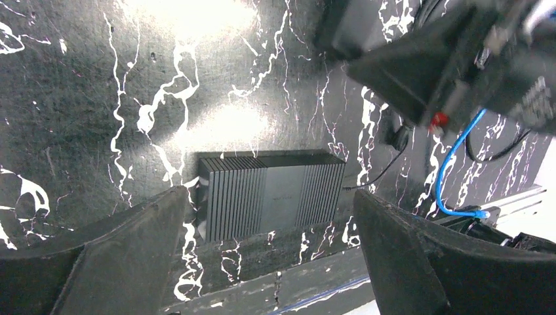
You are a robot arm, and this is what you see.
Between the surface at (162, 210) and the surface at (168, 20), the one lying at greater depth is the surface at (168, 20).
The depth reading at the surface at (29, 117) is 174mm.
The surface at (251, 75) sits 232mm from the camera.
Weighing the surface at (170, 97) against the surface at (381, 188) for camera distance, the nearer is the surface at (170, 97).
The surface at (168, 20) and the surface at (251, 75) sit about 72mm from each other.
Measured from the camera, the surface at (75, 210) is 205mm away.
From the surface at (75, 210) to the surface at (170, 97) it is 108mm.
